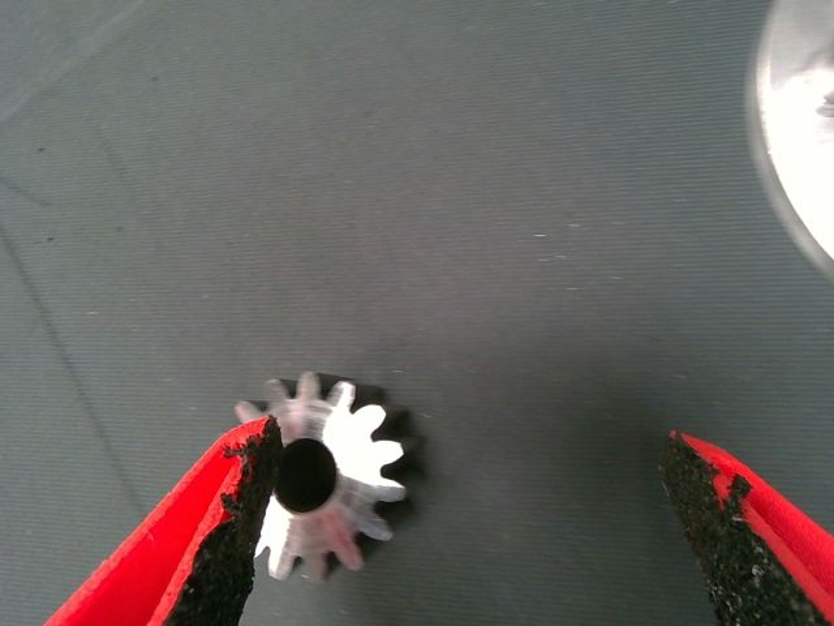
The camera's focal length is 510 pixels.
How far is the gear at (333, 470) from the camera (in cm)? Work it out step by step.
Physical size ≈ 3.4 cm
Endpoints: (328, 555), (339, 382)
Size in pixels = √((339 - 328)² + (555 - 382)²) = 173 px
Distance from the camera = focal length × physical size / size in pixels = 510 × 3.4 / 173 = 10.0 cm
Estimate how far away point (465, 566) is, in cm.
11.5
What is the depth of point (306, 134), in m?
0.141
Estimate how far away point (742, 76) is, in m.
0.122
